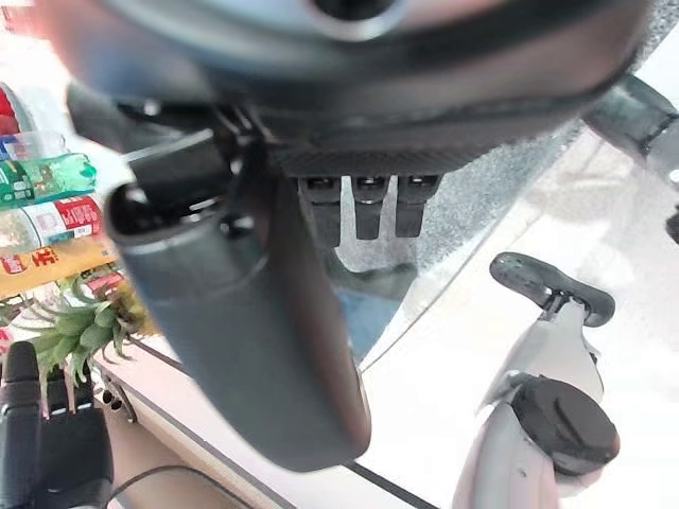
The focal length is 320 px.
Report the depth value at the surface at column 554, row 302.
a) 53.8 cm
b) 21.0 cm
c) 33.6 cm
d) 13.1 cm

a)

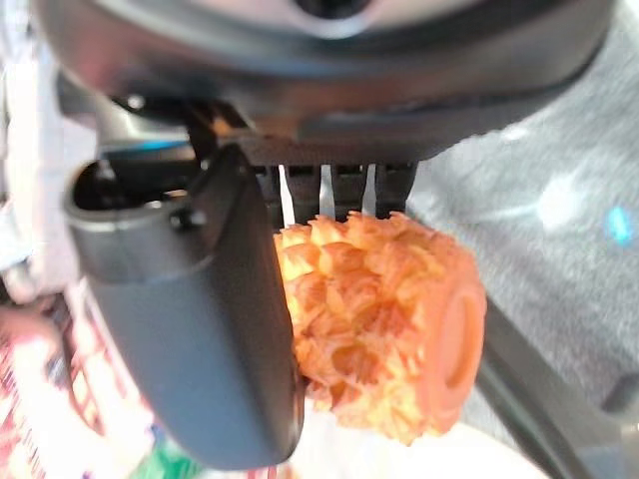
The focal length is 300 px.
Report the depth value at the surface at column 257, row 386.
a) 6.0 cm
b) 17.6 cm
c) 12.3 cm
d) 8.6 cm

a)

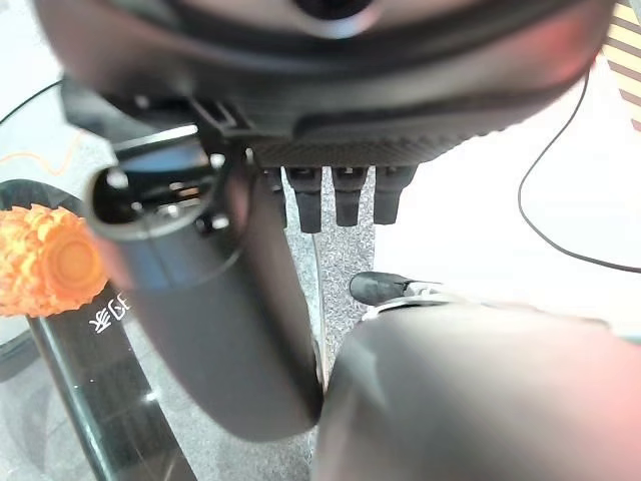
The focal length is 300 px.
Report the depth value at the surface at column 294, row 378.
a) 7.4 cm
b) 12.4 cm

a)

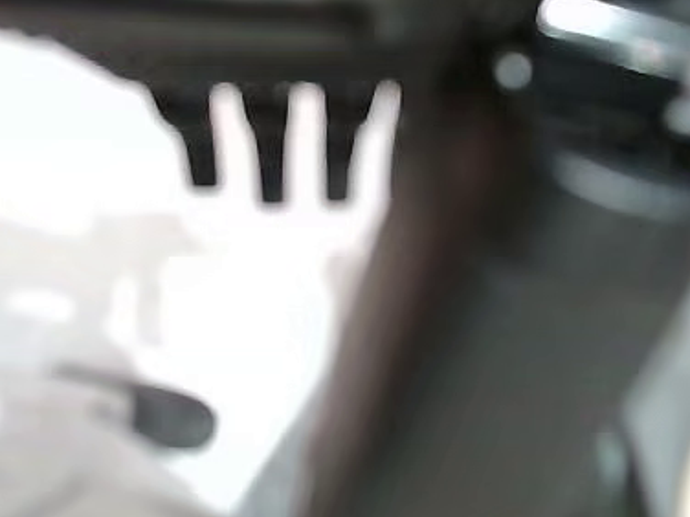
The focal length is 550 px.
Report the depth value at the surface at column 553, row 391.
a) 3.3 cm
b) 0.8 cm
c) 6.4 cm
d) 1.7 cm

c)

